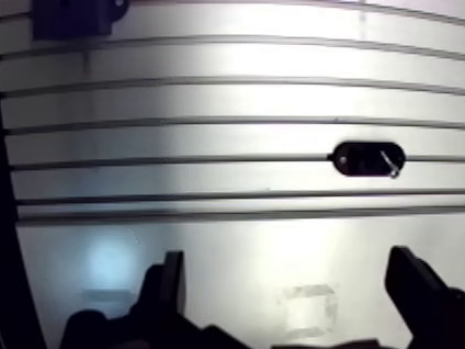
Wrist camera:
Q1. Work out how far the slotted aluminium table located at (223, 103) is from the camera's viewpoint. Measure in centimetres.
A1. 50.4 cm

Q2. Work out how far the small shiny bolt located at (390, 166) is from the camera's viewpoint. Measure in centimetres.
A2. 51.5 cm

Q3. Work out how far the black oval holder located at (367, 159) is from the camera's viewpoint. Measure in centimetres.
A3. 52.2 cm

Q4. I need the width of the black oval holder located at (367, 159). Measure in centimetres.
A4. 4.6 cm

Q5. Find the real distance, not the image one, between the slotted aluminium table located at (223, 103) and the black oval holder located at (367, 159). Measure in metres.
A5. 0.201 m

